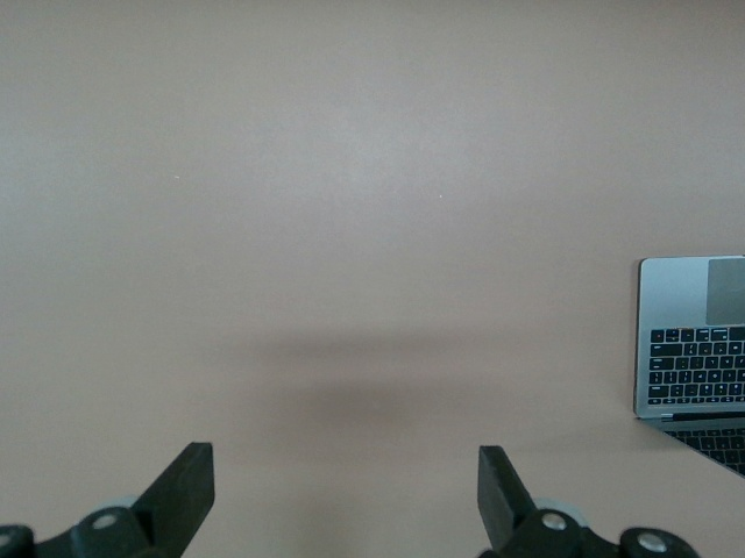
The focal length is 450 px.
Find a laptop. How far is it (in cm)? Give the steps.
Location: (687, 302)
Opposite edges: (689, 257), (689, 445)
Size in the image = 445 - 257 = 188 px
True size ≈ 22.8 cm
Distance = focal length · true size / size in the image = 450 · 22.8 / 188 = 54.6 cm
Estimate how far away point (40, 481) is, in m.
0.61
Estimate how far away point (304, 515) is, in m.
0.61
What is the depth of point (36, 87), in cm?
54.6
